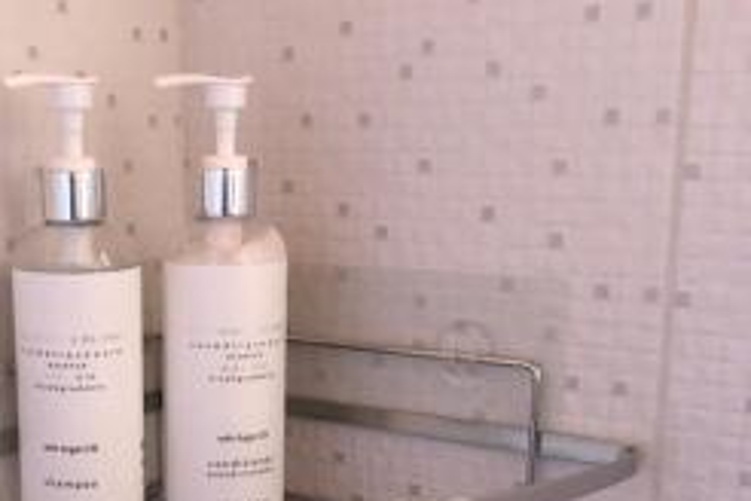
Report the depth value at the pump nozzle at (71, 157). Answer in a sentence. The distance between the lens and the pump nozzle at (71, 157) is 83.2 cm.
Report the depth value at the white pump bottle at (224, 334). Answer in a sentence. The distance between the lens and the white pump bottle at (224, 334) is 83.7 cm.
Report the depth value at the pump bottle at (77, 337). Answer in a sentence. The distance between the lens and the pump bottle at (77, 337) is 82.8 cm.
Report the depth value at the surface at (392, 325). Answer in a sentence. The distance between the lens and the surface at (392, 325) is 92.5 cm.
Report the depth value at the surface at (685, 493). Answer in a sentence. The distance between the lens and the surface at (685, 493) is 84.8 cm.
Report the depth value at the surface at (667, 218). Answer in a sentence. The distance between the lens and the surface at (667, 218) is 83.1 cm.
